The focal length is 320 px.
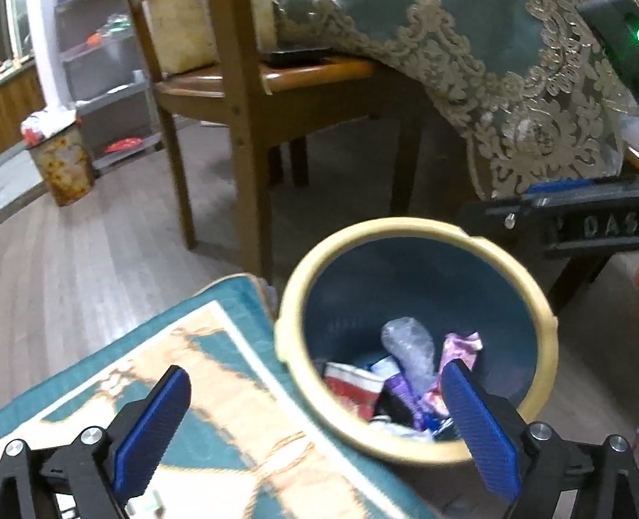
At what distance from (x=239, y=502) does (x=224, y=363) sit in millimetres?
121

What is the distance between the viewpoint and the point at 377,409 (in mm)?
365

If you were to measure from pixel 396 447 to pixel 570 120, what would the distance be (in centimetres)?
33.2

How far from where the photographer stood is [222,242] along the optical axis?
2.437 ft

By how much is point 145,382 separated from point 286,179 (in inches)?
31.12

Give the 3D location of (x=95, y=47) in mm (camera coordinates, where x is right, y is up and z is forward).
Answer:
(-841, 827, 785)

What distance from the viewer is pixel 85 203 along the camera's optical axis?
0.94 meters

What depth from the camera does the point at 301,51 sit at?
12.64 inches

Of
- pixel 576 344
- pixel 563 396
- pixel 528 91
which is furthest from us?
pixel 576 344

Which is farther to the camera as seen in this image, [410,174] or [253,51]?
[410,174]

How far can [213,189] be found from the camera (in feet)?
3.04

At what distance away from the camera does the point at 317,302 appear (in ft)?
1.03

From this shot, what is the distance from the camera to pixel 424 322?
421 mm

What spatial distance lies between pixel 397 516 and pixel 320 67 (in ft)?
1.47

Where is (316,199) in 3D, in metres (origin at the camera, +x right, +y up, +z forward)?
(-0.009, 0.163, 0.865)

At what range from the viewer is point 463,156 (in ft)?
3.59

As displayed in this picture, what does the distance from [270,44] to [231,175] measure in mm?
582

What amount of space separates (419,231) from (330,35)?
1.023 feet

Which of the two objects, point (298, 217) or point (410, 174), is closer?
point (410, 174)

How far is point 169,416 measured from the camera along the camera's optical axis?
0.09m

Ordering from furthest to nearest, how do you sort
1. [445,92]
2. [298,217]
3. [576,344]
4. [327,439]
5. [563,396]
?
[298,217]
[576,344]
[563,396]
[445,92]
[327,439]

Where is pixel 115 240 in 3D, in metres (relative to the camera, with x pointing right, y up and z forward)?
(-0.575, 0.061, 0.771)
